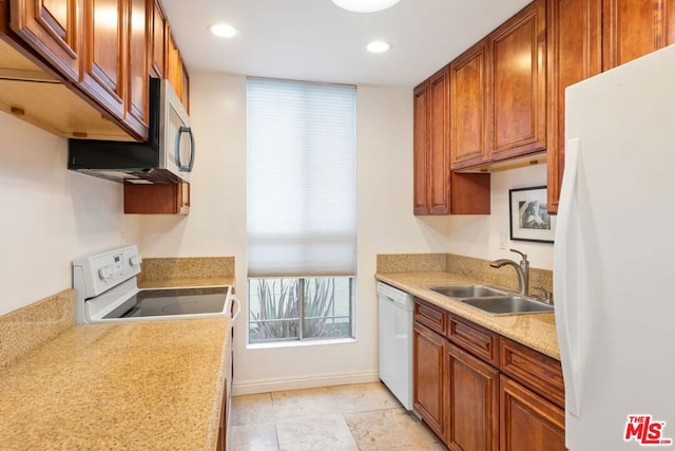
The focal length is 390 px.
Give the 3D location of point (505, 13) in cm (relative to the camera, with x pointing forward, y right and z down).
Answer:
(206, 89, -112)

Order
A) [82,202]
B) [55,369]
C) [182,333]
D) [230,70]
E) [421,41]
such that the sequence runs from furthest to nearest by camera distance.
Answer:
[230,70] > [421,41] > [82,202] > [182,333] > [55,369]

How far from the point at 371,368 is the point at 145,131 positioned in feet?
8.25

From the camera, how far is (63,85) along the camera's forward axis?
931 millimetres

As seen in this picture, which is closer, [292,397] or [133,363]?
[133,363]

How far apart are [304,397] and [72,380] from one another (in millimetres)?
2101

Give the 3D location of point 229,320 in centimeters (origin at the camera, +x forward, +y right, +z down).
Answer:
(173, -48, 42)

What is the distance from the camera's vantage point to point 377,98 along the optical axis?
10.6 ft

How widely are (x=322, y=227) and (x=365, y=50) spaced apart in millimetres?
1339

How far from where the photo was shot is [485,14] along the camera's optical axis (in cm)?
207

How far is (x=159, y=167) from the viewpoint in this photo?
5.40ft

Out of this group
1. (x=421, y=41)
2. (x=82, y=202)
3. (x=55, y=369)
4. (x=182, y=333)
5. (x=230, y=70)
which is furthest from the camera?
(x=230, y=70)

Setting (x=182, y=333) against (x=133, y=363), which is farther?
(x=182, y=333)

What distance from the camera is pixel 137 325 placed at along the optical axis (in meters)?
1.62

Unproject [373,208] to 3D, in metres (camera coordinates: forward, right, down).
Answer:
(3.24, 0.30, -0.14)

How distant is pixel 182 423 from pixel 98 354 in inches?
24.6

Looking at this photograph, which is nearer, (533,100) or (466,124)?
(533,100)

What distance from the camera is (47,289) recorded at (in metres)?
1.48

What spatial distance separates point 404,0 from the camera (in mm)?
1916

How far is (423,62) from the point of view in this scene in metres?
2.72

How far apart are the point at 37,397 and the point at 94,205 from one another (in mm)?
1236

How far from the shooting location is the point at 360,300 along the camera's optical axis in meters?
3.22

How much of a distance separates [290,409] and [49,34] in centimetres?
261
